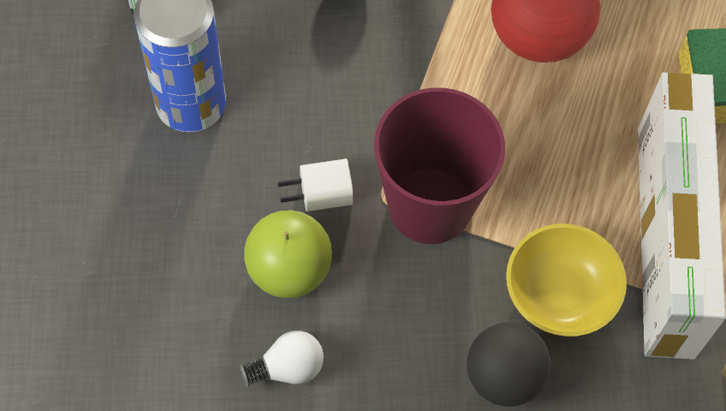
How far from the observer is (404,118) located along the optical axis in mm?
984

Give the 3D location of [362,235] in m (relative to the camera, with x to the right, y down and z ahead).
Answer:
(0.000, 0.021, 1.034)

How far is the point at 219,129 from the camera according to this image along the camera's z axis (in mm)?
1066

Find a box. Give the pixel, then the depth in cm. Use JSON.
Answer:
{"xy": [680, 217], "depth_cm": 94.7}

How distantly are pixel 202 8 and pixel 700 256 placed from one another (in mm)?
367

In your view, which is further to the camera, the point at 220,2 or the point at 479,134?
the point at 220,2

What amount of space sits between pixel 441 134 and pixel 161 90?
0.657ft

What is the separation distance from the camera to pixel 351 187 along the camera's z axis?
3.348 feet

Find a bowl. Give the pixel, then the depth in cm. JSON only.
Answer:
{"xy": [566, 279], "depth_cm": 101.7}

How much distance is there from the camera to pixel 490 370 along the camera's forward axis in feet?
3.092

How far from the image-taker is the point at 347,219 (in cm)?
103.9

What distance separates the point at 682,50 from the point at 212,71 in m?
0.358

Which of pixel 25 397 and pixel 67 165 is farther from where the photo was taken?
pixel 67 165

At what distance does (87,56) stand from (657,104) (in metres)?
0.428

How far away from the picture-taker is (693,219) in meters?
0.946

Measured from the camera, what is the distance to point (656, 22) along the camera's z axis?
111.0cm

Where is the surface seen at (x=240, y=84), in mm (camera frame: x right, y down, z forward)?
(-93, -92, 1082)

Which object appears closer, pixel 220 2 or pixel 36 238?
pixel 36 238

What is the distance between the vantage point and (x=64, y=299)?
1009 mm
